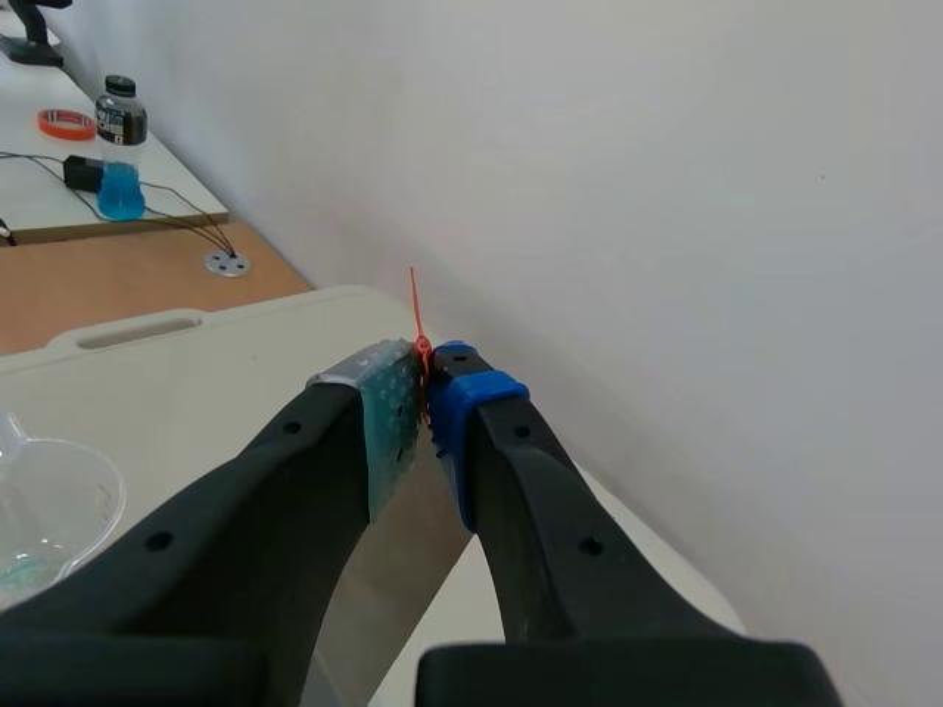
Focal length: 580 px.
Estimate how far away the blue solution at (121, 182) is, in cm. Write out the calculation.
Actual size ≈ 9.3 cm
Opposite edges: (121, 162), (121, 220)
Size in pixels = 220 - 162 = 58 px
Depth = focal length * actual size / size in pixels = 580 * 9.3 / 58 = 93.0 cm
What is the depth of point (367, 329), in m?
0.626
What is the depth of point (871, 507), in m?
0.549
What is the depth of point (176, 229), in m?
1.007
